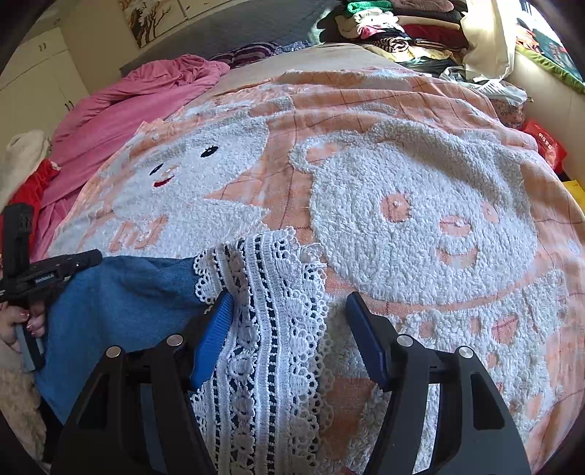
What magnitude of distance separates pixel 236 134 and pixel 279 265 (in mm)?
266

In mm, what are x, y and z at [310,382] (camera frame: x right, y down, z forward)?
(10, 67, 91)

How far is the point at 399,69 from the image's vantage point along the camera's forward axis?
0.399 m

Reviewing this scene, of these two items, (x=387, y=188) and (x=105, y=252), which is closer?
(x=387, y=188)

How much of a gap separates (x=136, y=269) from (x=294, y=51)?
1.621 meters

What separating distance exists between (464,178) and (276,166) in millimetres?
178

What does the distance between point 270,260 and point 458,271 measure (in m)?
0.113

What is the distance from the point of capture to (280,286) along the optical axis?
0.107m

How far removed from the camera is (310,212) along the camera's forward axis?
158 mm

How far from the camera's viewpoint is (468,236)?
118mm

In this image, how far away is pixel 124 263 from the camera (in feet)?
0.561

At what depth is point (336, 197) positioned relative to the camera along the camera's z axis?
158mm

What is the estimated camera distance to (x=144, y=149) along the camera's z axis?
43.4cm

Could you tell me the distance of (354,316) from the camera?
98mm

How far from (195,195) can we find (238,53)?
1692 mm

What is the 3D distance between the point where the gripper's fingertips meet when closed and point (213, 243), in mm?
83

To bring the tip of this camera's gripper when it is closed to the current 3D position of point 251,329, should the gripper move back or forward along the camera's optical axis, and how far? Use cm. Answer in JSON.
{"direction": "back", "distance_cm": 3.1}

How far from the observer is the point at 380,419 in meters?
0.072

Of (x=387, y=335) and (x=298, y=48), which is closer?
(x=387, y=335)

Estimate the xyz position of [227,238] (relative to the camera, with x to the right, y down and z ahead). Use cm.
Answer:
(-4.9, -0.1, 17.1)

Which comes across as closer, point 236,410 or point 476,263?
point 236,410

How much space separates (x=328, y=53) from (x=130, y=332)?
1157mm

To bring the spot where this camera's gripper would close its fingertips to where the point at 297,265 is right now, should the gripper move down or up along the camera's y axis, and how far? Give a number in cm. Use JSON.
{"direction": "up", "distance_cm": 2.4}

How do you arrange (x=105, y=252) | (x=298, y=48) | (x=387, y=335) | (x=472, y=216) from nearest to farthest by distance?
1. (x=387, y=335)
2. (x=472, y=216)
3. (x=105, y=252)
4. (x=298, y=48)

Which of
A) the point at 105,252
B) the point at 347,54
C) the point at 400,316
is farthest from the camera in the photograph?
the point at 347,54

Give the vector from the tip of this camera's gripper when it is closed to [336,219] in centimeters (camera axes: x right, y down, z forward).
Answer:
(3.0, -5.0, 1.9)

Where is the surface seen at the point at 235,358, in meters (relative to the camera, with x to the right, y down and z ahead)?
(-0.026, 0.055, 0.093)
